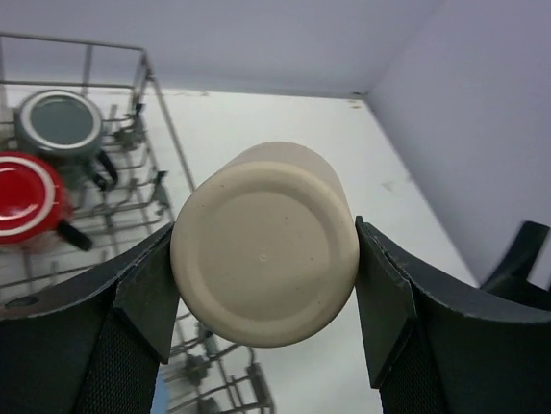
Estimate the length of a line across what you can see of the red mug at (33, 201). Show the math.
Physical size ≈ 8.8 cm
Endpoints: (33, 156), (33, 251)
Apparent size = 251 − 156 = 95 px
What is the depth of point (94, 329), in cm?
7.7
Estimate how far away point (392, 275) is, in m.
0.090
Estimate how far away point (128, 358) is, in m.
0.093
